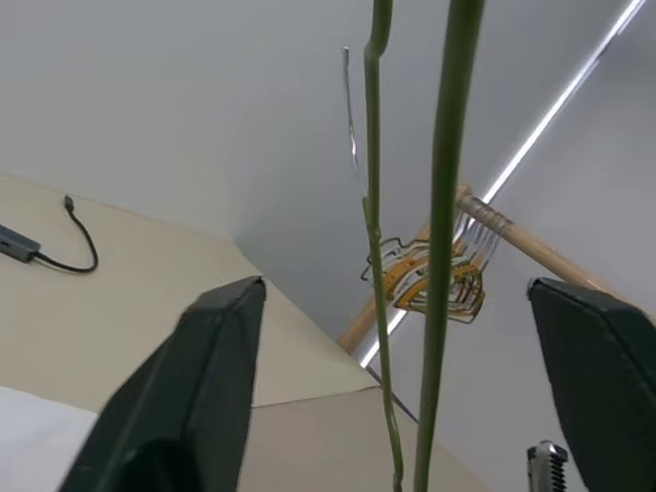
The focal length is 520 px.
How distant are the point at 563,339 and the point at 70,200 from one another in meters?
0.671

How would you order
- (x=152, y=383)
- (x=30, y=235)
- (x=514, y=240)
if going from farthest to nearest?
(x=514, y=240), (x=30, y=235), (x=152, y=383)

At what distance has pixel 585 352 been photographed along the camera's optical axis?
0.079m

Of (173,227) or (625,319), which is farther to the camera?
(173,227)

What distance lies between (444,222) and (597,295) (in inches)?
1.15

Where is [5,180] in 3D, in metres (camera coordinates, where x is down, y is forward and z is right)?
(-0.076, 0.607, -0.372)

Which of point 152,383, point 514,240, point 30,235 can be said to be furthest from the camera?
point 514,240

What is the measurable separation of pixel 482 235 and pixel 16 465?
0.685 metres

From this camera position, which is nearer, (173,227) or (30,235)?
(30,235)

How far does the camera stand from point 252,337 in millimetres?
92

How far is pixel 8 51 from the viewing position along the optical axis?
0.550m

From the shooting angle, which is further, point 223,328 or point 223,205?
point 223,205

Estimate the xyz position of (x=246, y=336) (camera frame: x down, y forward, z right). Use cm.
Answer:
(1.6, 8.8, -1.4)

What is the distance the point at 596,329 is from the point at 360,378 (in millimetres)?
714

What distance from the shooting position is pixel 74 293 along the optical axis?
483mm

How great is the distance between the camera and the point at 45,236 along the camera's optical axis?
1.790ft

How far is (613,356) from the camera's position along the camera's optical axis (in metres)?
0.071

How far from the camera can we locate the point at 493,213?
30.99 inches

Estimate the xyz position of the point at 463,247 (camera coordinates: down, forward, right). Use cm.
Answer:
(0.3, 80.8, 21.5)

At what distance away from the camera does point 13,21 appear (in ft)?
1.766

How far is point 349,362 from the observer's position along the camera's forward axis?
2.634 ft

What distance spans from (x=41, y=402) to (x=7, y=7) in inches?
16.61
